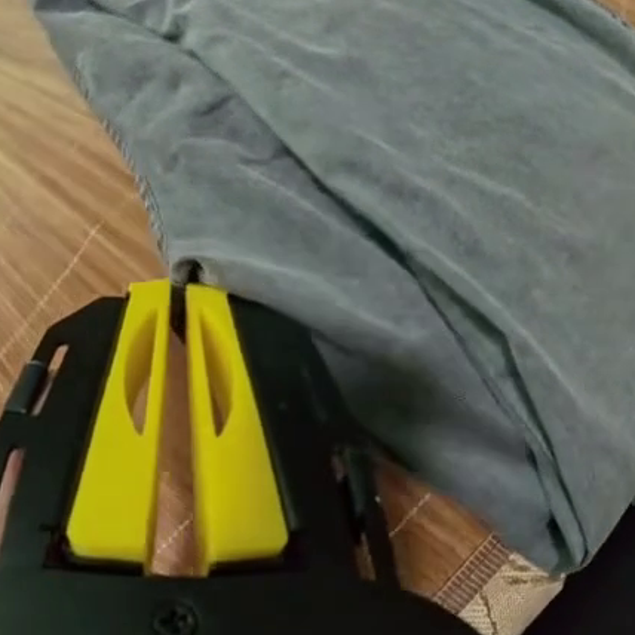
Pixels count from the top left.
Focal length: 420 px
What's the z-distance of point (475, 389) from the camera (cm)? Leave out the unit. 17.9
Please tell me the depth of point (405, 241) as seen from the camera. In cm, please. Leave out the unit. 18.3
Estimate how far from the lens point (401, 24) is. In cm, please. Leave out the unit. 22.7
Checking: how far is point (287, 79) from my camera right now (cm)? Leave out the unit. 20.6
